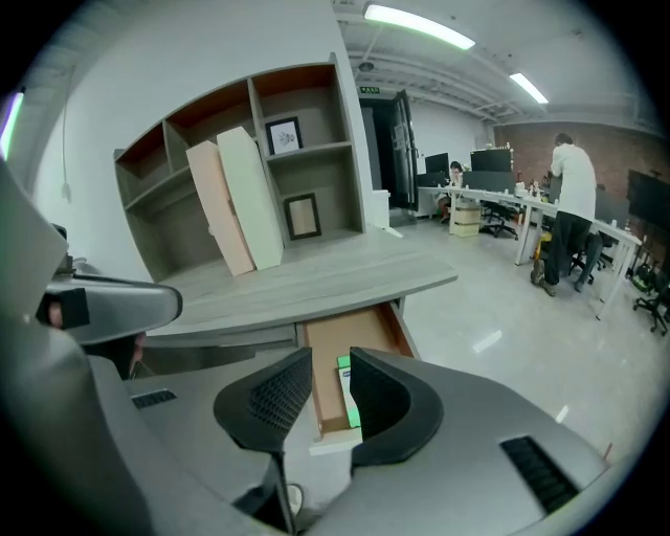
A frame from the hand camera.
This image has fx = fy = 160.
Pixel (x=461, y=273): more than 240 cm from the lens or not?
No.

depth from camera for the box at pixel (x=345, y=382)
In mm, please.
244 mm.

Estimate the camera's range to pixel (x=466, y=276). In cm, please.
126.2 cm.

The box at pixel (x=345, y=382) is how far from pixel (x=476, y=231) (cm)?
309.6 cm.

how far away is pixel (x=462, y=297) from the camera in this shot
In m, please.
1.056 m.

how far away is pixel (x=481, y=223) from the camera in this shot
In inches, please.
81.7 in.

